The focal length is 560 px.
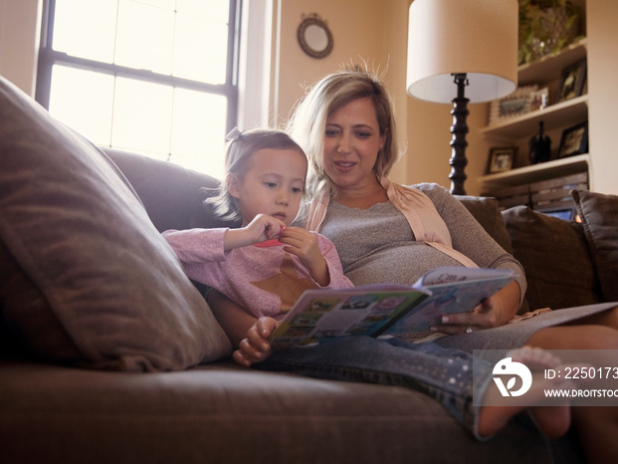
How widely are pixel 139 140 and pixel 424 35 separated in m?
1.89

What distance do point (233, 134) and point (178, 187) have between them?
0.62ft

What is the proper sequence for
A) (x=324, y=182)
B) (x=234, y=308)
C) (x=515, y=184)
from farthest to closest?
(x=515, y=184)
(x=324, y=182)
(x=234, y=308)

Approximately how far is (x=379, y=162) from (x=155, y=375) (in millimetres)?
1180

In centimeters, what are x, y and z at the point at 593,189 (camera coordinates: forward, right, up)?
(322, 165, 24)

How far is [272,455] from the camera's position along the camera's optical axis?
654 millimetres

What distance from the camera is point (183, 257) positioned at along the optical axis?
1.13 meters

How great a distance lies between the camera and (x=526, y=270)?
184 centimetres

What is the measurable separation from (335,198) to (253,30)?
2483 mm

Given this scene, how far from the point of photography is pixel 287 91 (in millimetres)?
3592

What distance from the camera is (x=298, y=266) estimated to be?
4.14 ft

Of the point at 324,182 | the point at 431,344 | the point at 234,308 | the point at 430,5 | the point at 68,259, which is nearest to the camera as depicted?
the point at 68,259

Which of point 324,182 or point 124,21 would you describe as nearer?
point 324,182

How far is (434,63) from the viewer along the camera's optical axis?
238cm

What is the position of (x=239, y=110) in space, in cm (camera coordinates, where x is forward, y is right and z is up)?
(373, -46, 81)

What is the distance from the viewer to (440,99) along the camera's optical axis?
2.67m

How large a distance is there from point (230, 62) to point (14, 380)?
11.3ft

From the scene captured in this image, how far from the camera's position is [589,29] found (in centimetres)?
326

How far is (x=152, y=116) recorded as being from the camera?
3.52 m

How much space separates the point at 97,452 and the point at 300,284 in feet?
2.22

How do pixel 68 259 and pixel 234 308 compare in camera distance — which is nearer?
pixel 68 259

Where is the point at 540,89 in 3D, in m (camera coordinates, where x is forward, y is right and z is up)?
(3.82, 1.59, 0.98)

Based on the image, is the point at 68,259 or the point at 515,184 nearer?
the point at 68,259
